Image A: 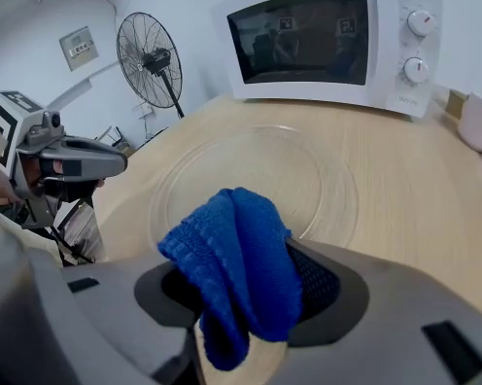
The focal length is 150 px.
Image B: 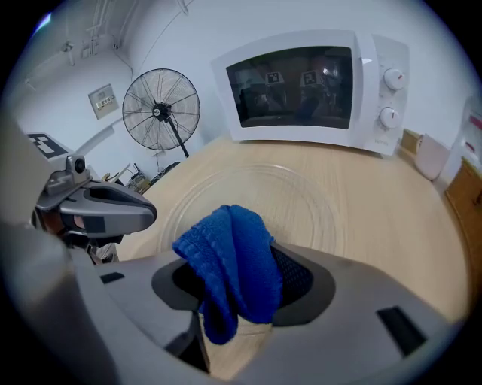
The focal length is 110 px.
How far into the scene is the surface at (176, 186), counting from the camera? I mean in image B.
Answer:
26.0 centimetres.
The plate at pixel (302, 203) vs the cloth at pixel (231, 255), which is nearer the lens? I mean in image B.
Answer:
The cloth.
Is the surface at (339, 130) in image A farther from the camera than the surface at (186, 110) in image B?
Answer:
Nope.
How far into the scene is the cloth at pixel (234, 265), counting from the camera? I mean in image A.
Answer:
8.3 centimetres.
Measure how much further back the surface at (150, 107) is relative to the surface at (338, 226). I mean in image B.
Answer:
67.3 centimetres.
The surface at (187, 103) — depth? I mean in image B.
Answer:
89.4 centimetres.
